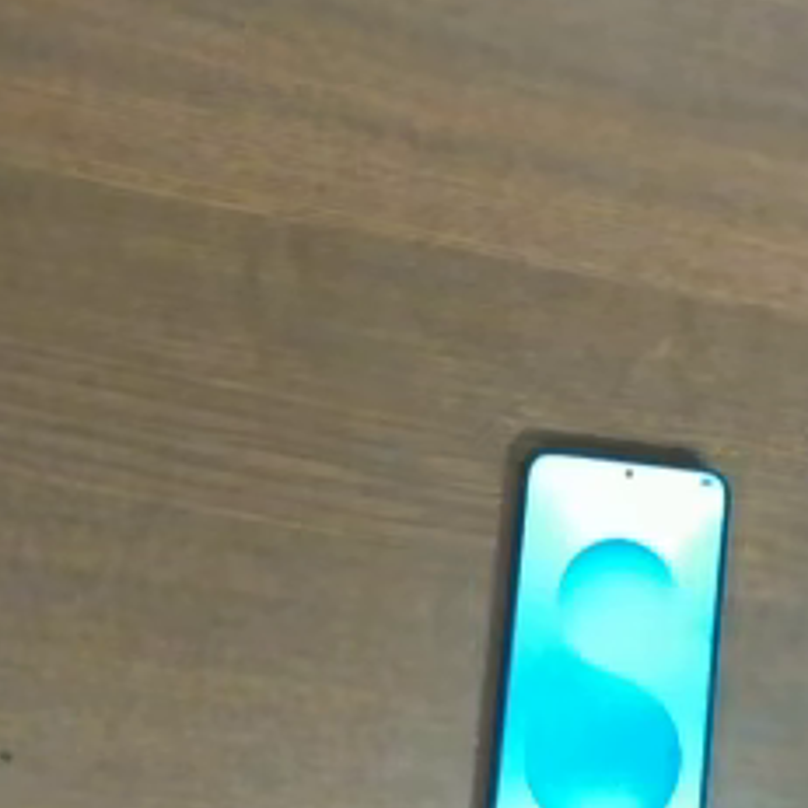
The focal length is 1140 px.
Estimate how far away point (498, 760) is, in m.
0.389
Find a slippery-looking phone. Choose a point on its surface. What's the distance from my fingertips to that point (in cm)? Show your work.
Where the fingertips would meet: pixel (406, 782), depth ≈ 9.5 cm
Slippery-looking phone: pixel (617, 557), depth ≈ 40.1 cm
Ahead = object depth - fingertip depth = 40.1 - 9.5 = 30.6 cm
Right of the fingertips ≈ 7.1 cm
Down from the fingertips ≈ 2.9 cm
Total distance = sqrt(ahead^2 + right^2 + down^2) = sqrt(30.6^2 + 7.1^2 + 2.9^2) = 31.5 cm
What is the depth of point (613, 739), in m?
0.394
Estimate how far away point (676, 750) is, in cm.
39.7
